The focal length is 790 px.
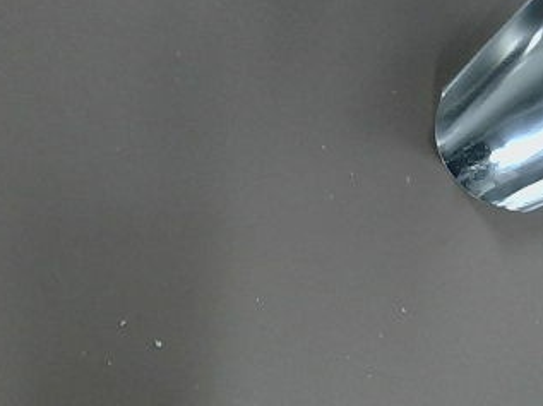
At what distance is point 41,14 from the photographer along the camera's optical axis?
389 mm

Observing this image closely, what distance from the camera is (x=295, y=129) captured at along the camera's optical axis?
1.260 feet

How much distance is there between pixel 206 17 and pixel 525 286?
0.664 feet

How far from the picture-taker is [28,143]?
1.266 ft

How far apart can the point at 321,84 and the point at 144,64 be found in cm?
8.6

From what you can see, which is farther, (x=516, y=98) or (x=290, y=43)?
(x=290, y=43)

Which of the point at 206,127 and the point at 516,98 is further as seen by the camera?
the point at 206,127

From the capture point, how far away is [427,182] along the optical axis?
382mm

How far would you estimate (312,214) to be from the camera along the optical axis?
382 millimetres

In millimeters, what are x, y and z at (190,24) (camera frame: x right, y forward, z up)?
(-39, 388, 86)

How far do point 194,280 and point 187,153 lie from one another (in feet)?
0.200

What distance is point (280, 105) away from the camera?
0.385 meters

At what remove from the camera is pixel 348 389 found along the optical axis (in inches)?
14.86

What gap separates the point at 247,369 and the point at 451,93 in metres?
0.162

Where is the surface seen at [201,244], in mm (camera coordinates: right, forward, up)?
(-34, 382, -20)

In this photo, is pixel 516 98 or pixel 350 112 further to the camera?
pixel 350 112

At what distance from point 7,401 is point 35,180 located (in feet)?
0.345

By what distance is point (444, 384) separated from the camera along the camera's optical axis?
0.377 meters

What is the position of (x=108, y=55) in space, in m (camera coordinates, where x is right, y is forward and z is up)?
(-0.078, 0.388, 0.071)

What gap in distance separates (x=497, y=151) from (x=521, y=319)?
3.27 inches

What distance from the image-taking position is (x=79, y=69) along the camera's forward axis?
38.7cm
